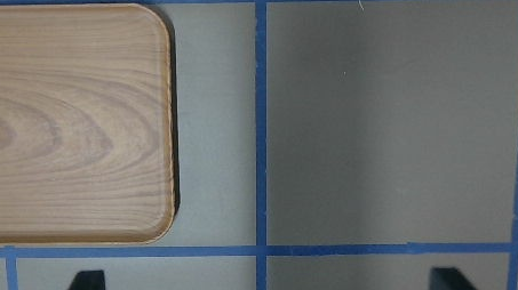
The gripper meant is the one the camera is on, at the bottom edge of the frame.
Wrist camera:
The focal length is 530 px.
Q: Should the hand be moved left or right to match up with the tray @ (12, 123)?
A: left
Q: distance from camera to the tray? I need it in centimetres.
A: 49.2
